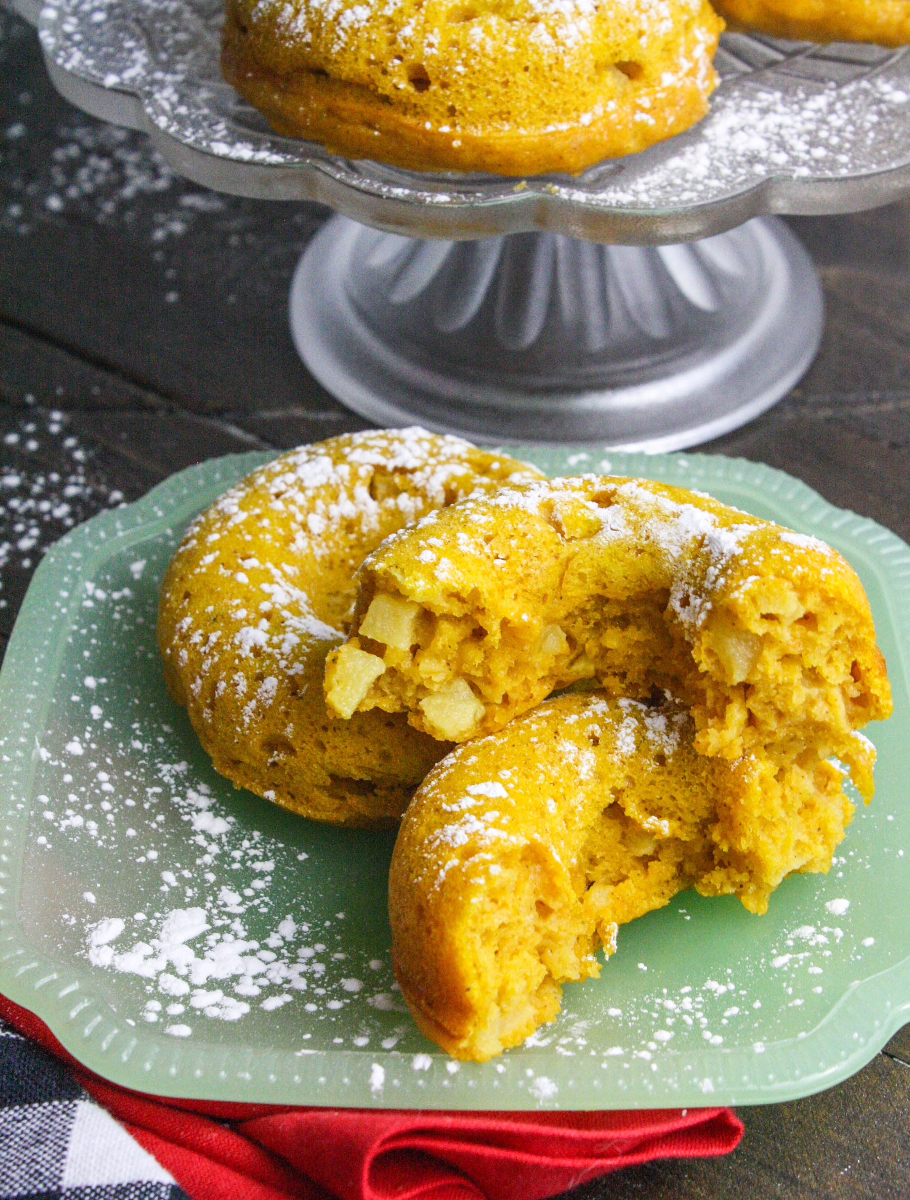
> between the cake stand pedestal base and the baked pumpkin donut at (619,619) which is further from camera
The cake stand pedestal base
> Looking at this picture, how long is the baked pumpkin donut at (619,619)?
7.6 cm
> length the cake stand pedestal base please
11.2 cm
